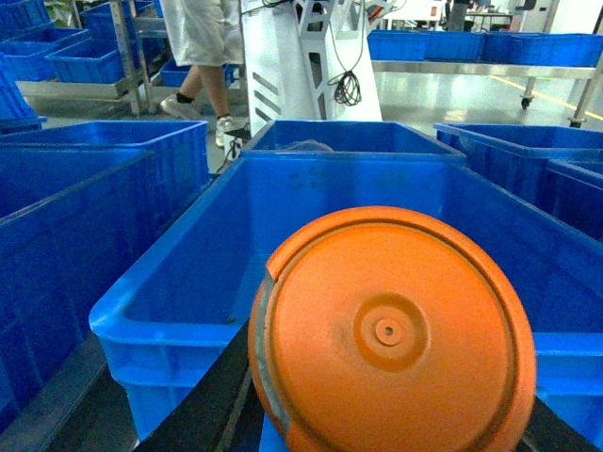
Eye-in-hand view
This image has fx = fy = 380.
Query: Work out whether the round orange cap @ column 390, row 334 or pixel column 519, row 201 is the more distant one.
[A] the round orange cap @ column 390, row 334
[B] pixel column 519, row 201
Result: [B] pixel column 519, row 201
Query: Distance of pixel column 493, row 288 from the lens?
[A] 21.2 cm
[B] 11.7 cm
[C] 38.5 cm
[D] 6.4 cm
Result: [D] 6.4 cm
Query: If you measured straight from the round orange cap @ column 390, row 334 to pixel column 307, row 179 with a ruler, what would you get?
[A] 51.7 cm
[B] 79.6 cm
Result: [A] 51.7 cm
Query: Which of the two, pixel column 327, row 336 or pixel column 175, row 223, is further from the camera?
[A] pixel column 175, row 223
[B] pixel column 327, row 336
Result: [A] pixel column 175, row 223
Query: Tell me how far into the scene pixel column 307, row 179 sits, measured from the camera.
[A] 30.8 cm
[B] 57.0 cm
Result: [B] 57.0 cm
